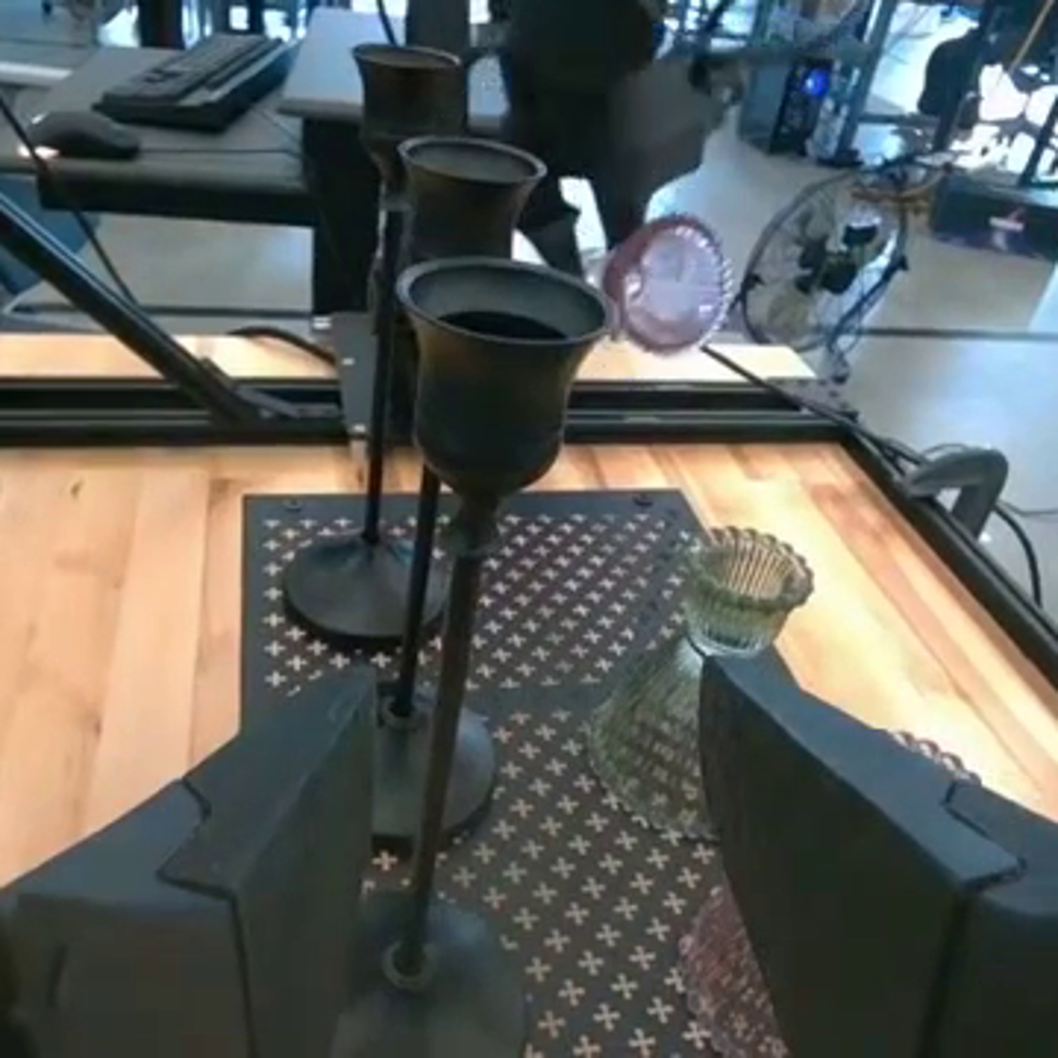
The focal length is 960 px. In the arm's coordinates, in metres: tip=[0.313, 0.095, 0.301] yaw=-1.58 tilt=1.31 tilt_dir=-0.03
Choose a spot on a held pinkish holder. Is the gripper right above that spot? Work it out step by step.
Held pinkish holder: pixel (659, 286)
Spot straight below the gripper: below the picture
Offset right in the picture ≈ 0.098 m
Offset up in the picture ≈ 0.397 m
Picture right, in the arm's axes = (cos(yaw), sin(yaw)) = (cos(-1.58), sin(-1.58)) = (-0.009, -1.000)
Picture up, in the arm's axes = (-sin(yaw), cos(yaw)) = (1.000, -0.009)
Move = offset right × picture right + offset up × picture up = 0.098 × (-0.009, -1.000) + 0.397 × (1.000, -0.009) = (0.396, -0.102) m
Goal = tip + move = (0.313, 0.095) + (0.396, -0.102) = (0.709, -0.007) m
Length of the move = √(0.396² + (-0.102)²) = 0.409 m
Lined up (within 0.02 m)? 0.409 ≥ 0.02, so no
